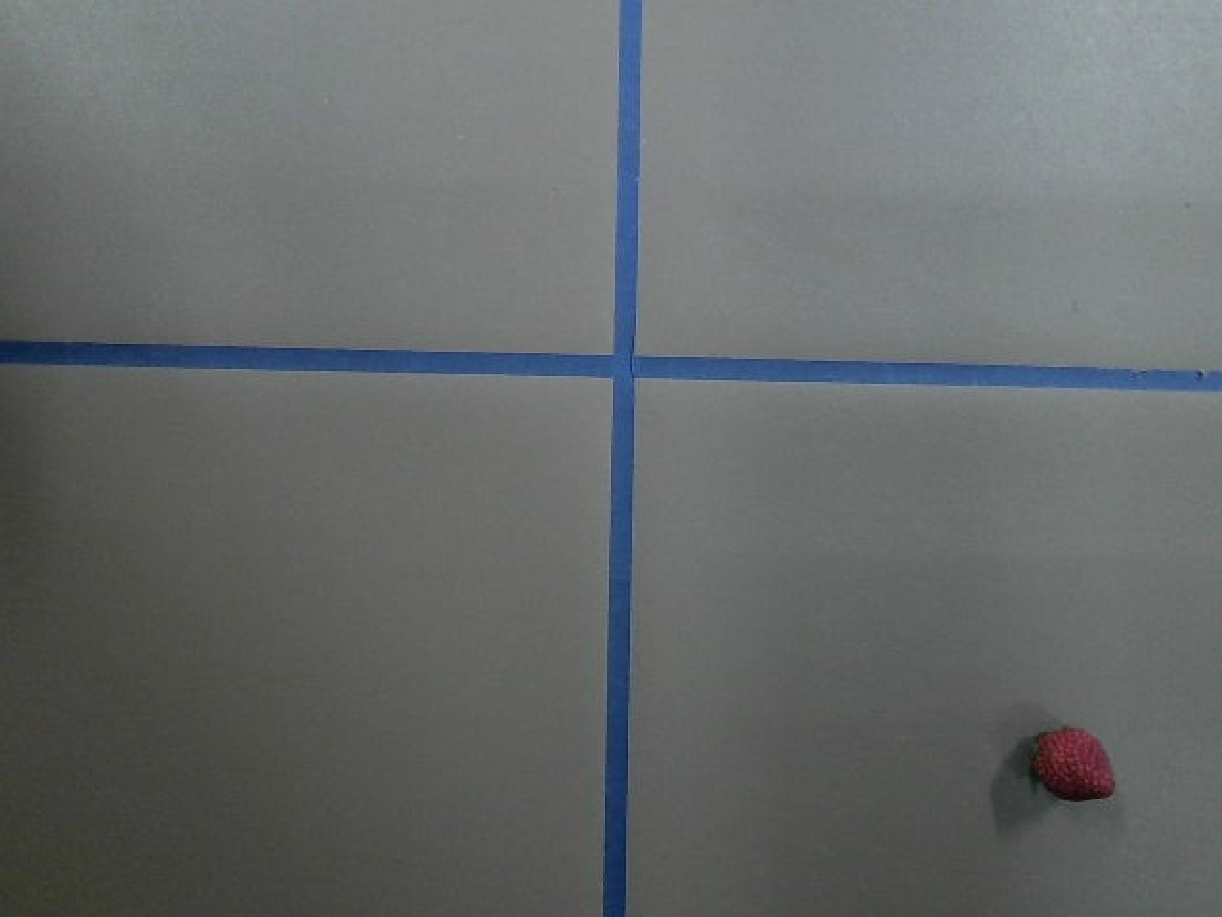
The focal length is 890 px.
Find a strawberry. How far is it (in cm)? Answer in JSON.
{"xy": [1072, 765], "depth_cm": 37.3}
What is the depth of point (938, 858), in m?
0.398
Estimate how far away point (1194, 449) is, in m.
0.405
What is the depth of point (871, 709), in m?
0.398
